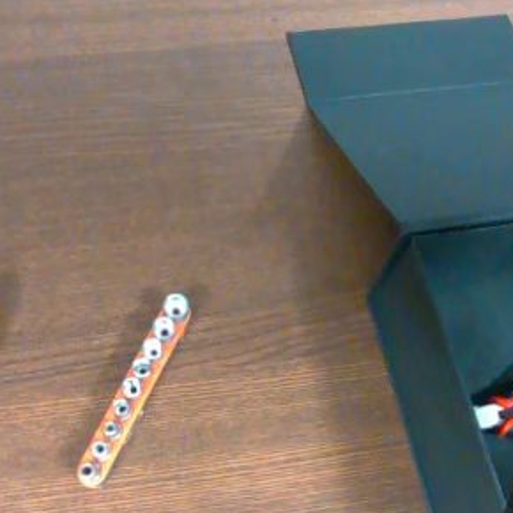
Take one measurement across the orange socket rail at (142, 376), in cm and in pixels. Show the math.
Physical size ≈ 11.9 cm
Endpoints: (85, 485), (184, 297)
Size in the image = √((184 - 85)² + (485 - 297)²) = 212 px
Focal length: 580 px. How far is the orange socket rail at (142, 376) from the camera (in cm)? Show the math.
Depth = focal length · physical size / size in the image = 580 · 11.9 / 212 = 32.6 cm
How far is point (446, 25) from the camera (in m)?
0.497
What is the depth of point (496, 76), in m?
0.475
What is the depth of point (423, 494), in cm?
33.0
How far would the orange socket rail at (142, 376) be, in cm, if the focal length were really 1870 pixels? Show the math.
Depth = focal length · physical size / size in the image = 1870 · 11.9 / 212 = 105.0 cm
